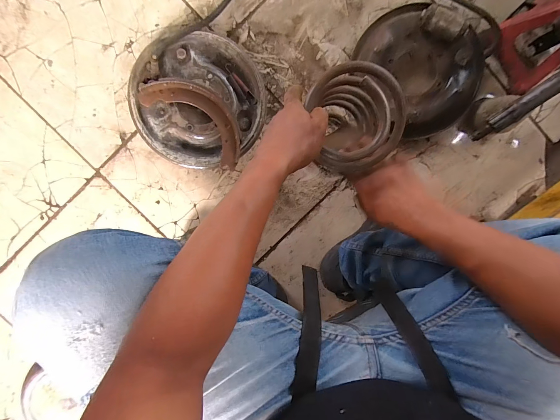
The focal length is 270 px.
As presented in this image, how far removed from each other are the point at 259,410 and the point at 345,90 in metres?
0.436

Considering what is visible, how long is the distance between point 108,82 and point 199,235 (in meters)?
0.545

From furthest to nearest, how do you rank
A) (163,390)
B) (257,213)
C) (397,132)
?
1. (397,132)
2. (257,213)
3. (163,390)

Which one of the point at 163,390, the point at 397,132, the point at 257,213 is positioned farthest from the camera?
the point at 397,132

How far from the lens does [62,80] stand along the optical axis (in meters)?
0.589

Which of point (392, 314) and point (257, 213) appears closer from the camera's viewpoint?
point (257, 213)

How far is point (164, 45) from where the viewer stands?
505 mm

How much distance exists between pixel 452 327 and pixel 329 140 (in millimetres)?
333

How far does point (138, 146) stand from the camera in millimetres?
608

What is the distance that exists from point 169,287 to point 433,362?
300mm

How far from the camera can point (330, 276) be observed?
587 mm

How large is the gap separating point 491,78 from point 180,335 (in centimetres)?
81.0

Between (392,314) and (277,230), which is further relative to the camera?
(277,230)

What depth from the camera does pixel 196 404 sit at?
0.672ft

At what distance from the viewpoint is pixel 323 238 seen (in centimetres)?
64.5

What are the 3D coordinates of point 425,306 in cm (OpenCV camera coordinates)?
(18.7, 12.4, 34.7)

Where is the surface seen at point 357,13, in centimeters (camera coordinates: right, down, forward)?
(17.0, -43.5, 59.4)

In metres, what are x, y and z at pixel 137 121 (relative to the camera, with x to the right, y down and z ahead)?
(-0.290, -0.181, 0.550)

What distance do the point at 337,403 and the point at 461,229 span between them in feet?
0.734

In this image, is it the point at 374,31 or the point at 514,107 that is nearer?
the point at 514,107

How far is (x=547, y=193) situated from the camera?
0.527 m

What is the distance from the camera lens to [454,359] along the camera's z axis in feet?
1.009

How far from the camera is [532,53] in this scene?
60.0cm
